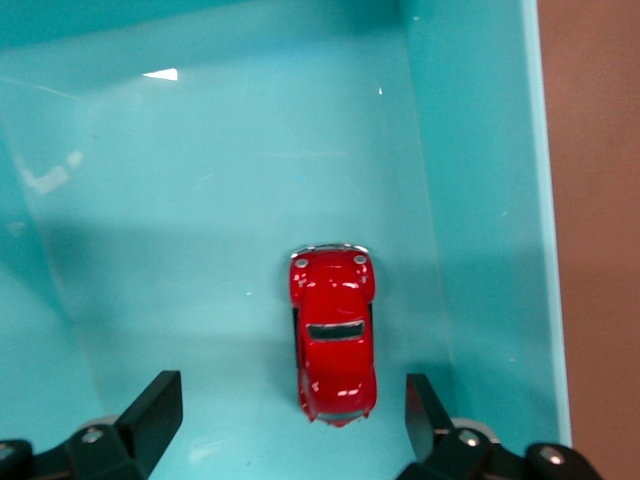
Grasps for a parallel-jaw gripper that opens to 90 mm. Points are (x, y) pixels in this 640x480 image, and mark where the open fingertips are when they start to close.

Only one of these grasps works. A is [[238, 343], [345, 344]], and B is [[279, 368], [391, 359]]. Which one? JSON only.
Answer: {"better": "B", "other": "finger_hits_object"}

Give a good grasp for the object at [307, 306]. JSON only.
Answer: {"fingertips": [[278, 333], [386, 330]]}

